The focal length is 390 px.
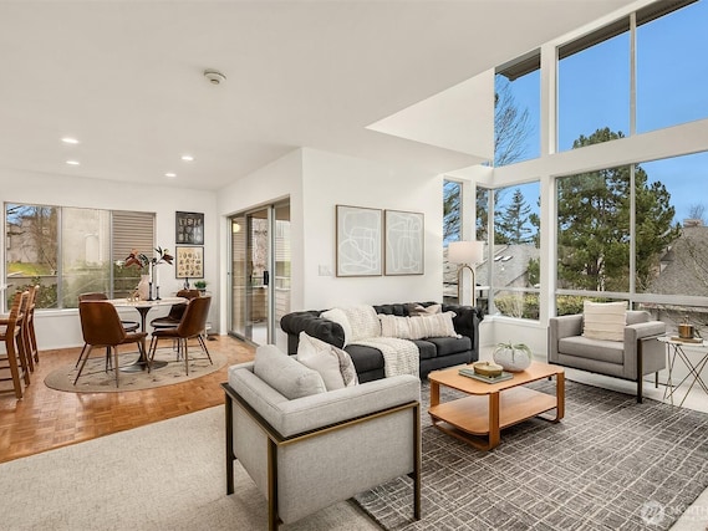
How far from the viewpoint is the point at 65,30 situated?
7.02 ft

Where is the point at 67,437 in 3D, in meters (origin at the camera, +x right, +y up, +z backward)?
(-2.08, -1.25, -2.84)

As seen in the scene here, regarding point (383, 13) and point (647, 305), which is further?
point (647, 305)

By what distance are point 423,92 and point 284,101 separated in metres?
1.08

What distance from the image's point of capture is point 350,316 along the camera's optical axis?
4.06 metres

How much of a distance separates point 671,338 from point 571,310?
5.87 feet

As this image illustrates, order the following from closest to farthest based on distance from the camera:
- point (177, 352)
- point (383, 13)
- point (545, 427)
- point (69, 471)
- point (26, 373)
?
point (383, 13), point (69, 471), point (545, 427), point (26, 373), point (177, 352)

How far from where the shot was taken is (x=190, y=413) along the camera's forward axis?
129 inches

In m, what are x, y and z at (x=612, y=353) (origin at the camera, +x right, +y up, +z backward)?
(2.45, -0.83, -3.65)

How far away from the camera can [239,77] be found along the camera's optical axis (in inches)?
105

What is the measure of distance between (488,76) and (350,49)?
289cm

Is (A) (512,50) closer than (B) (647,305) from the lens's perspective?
Yes

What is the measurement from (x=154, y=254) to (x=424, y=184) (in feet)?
14.6

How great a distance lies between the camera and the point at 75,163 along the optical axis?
4.95 metres

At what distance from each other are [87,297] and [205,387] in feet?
6.48

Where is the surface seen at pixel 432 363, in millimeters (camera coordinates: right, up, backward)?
(804, -1005, -3960)

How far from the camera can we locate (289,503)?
1579 millimetres

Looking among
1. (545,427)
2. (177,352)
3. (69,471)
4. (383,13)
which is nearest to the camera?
(383,13)

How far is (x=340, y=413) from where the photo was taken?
169 cm

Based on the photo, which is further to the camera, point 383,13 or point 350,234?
point 350,234

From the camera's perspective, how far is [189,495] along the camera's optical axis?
2141mm

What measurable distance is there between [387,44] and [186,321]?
11.2 ft

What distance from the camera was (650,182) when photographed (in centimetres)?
439
